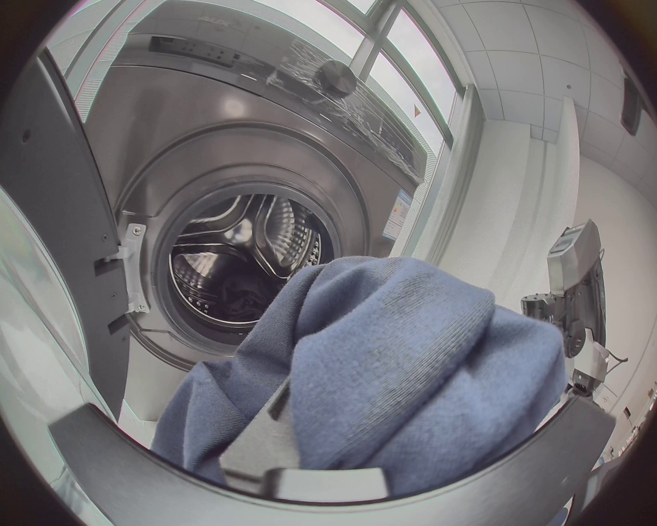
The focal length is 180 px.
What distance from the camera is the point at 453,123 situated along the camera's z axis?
150.2 cm

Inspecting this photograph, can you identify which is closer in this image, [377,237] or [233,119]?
[233,119]

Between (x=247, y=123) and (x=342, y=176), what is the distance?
16.0 centimetres

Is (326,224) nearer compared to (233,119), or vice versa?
(233,119)

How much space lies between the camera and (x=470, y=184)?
1.869m

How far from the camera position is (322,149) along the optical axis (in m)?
0.232

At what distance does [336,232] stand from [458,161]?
2.127 m

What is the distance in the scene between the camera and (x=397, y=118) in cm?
27.2

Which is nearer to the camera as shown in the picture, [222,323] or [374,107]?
[374,107]

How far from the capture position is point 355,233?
1.124ft

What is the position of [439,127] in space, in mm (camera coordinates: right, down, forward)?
(1222, -1483, 1456)

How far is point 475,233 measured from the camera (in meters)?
1.853

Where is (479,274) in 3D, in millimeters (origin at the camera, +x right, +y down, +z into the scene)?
(1910, 157, 1817)

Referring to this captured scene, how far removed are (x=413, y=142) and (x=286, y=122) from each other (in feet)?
0.927

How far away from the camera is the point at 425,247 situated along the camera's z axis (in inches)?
69.63

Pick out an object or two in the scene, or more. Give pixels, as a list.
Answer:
- blue garment [396,369]

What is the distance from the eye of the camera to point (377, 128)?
0.827 ft

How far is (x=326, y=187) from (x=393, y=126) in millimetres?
185
